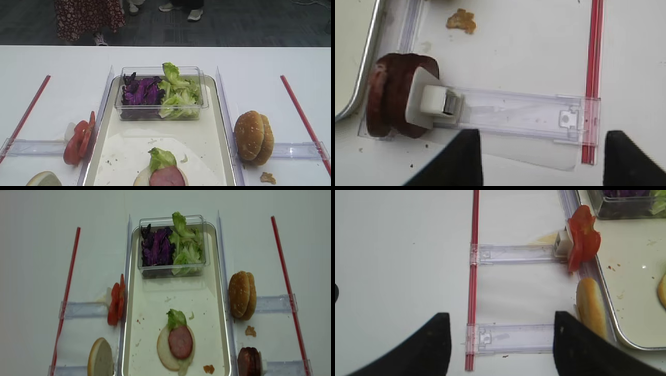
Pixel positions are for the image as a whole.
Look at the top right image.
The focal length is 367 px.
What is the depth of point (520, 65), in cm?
31.3
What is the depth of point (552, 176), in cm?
28.7
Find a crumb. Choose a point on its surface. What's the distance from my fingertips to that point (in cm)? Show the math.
Where the fingertips would meet: at (542, 158), depth ≈ 11.9 cm
Crumb: at (460, 21), depth ≈ 32.6 cm
Forward = object depth − fingertip depth = 32.6 − 11.9 = 20.7 cm
Right of the fingertips ≈ -7.3 cm
Down from the fingertips ≈ -6.5 cm
Distance = √(forward² + right² + down²) = √(20.7² + (-7.3)² + (-6.5)²) = 22.9 cm
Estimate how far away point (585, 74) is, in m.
0.31
